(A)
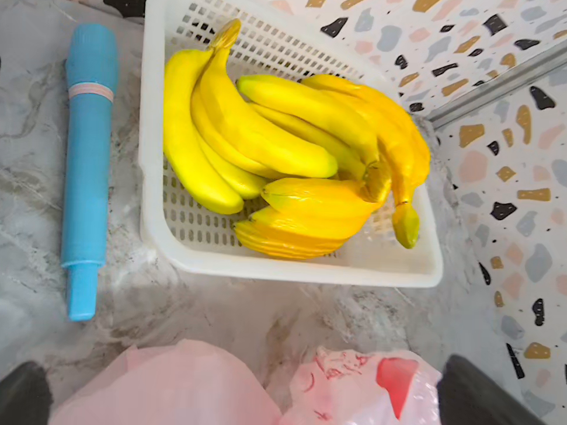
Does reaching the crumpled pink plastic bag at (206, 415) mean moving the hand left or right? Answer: left
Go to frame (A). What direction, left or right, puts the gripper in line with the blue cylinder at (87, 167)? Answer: left
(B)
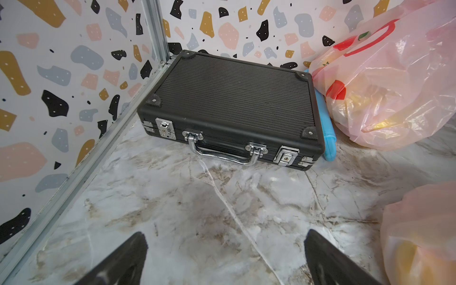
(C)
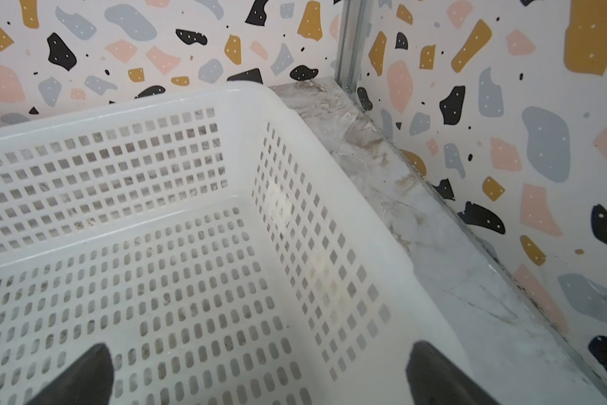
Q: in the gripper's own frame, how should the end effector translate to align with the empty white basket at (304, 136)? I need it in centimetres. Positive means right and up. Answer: [2.8, 2.3]
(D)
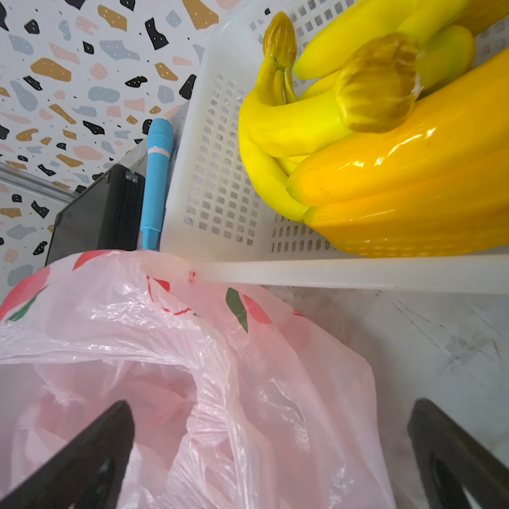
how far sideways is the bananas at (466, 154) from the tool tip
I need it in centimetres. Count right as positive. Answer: 9.4
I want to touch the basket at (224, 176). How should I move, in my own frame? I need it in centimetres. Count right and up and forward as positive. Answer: [-5.2, 2.3, 23.0]
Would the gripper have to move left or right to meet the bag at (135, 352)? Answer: left
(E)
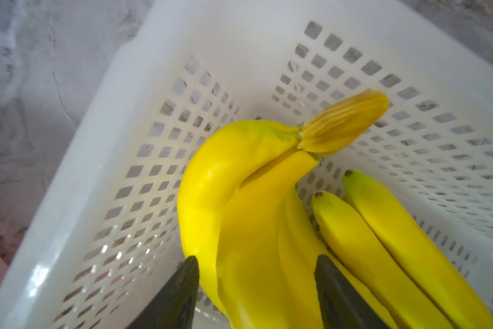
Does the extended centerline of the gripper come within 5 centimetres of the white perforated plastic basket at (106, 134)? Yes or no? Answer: No
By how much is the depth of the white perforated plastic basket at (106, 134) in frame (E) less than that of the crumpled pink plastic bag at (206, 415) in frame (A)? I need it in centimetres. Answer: 17.7
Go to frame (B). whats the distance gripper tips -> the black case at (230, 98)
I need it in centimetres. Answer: 21.8
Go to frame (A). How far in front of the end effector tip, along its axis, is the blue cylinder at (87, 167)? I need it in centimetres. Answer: 21.0
